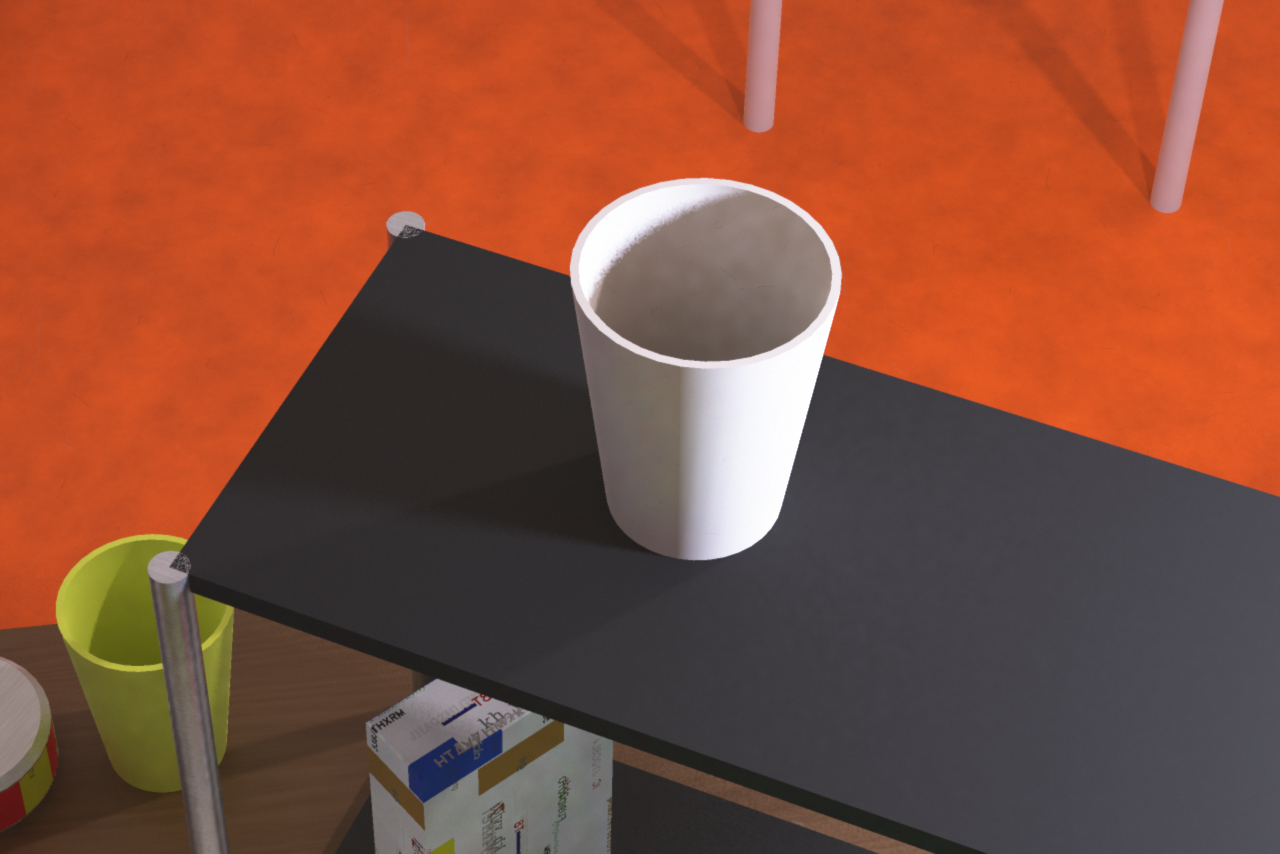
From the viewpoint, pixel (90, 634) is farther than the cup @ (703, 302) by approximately 0.27 meters.
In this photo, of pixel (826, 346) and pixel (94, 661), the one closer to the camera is pixel (94, 661).
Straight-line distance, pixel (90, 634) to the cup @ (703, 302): 0.40 meters.
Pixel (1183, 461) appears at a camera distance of 2.52 meters.
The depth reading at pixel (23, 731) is 1.31 meters.
